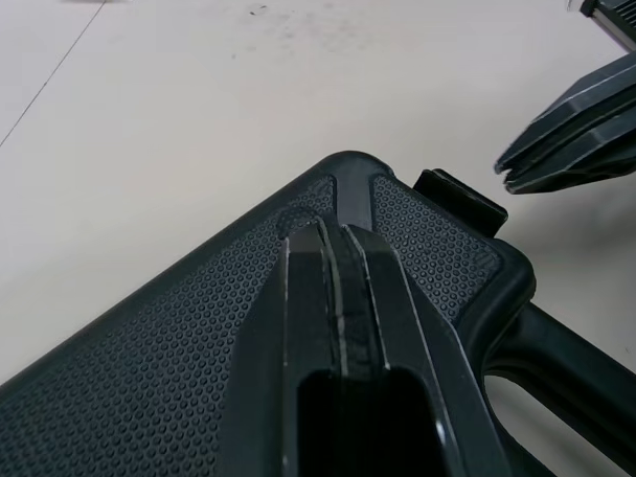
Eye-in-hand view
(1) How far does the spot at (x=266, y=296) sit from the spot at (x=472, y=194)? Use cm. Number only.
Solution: 8.8
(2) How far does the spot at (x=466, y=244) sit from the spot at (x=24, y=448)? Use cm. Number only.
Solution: 11.4
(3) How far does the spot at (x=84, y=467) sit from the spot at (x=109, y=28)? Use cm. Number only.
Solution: 31.0
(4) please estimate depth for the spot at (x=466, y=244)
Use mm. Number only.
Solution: 111
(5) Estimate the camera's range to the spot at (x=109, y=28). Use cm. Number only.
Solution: 29.8
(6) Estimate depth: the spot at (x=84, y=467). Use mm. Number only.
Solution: 85
